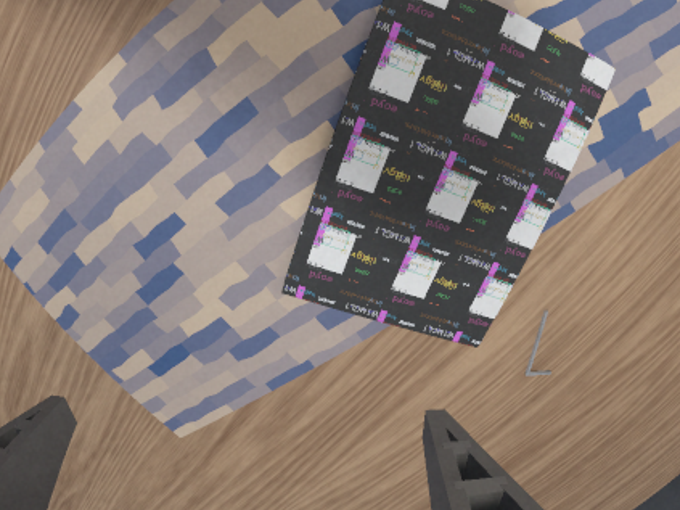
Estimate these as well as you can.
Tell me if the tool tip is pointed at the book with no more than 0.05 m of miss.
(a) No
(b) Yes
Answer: a
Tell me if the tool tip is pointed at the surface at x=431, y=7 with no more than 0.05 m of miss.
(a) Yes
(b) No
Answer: b
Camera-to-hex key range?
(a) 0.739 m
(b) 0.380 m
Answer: b
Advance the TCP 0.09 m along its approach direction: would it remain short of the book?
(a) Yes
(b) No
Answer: a
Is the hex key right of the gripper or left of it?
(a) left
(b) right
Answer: b
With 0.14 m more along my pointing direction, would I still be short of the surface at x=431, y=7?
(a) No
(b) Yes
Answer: b
